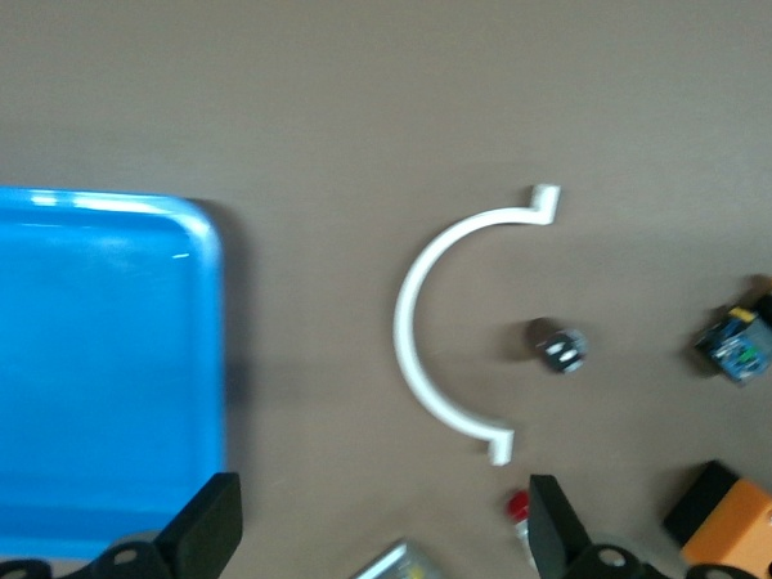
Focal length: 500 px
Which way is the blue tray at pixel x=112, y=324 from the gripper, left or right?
Left for the blue tray at pixel x=112, y=324.
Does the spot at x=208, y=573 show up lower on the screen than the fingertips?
Yes.
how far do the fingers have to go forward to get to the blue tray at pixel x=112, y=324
Roughly 20 centimetres ahead of the tips.
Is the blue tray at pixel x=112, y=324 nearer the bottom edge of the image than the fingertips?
No.
